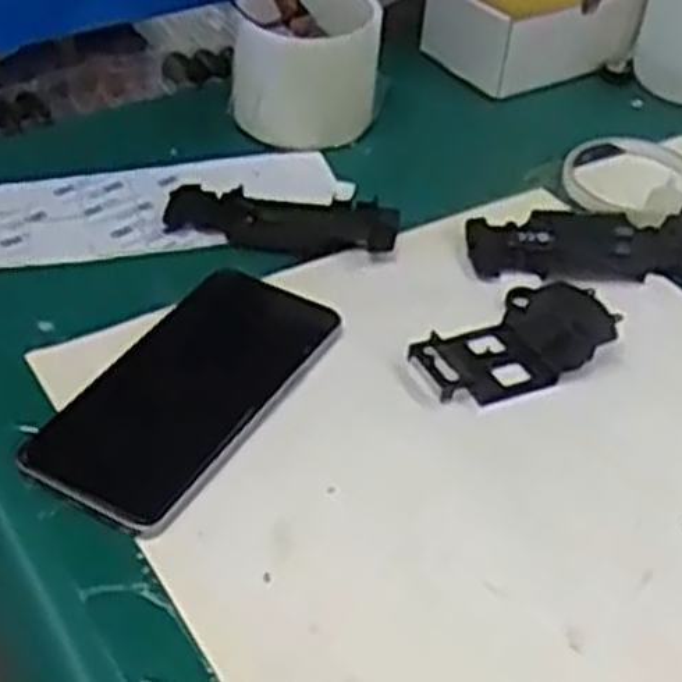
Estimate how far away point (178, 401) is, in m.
0.493
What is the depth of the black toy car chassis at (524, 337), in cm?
52.7
